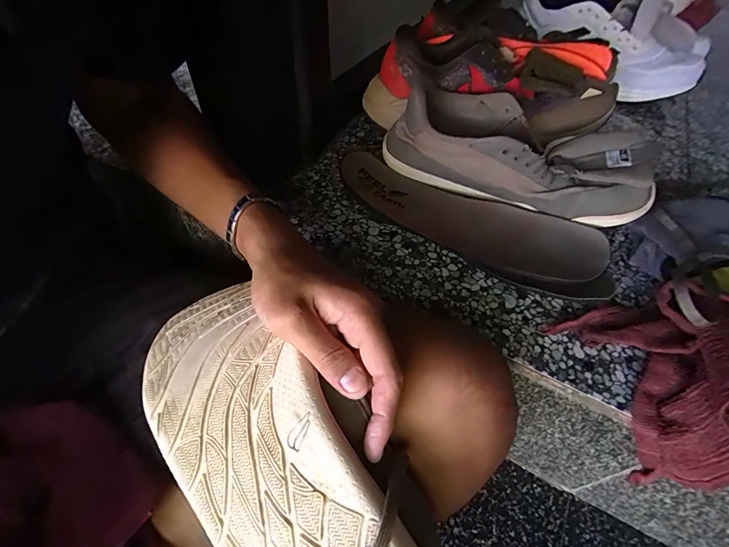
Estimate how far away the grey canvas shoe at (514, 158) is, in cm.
39.4
